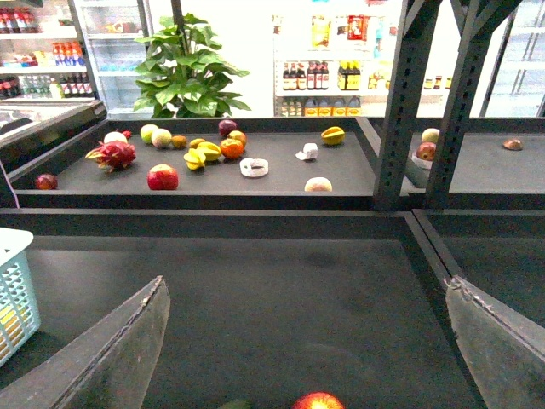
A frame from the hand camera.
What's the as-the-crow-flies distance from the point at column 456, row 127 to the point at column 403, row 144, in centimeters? 12.7 cm
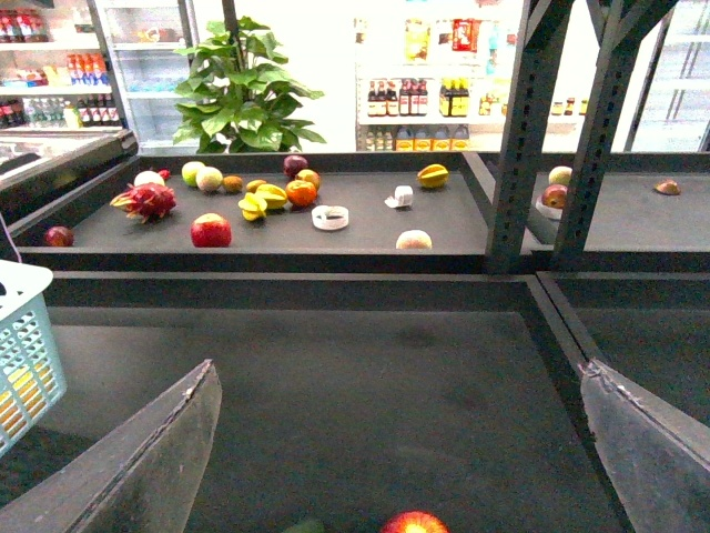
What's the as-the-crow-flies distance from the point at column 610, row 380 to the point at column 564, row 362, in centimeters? 66.7 cm
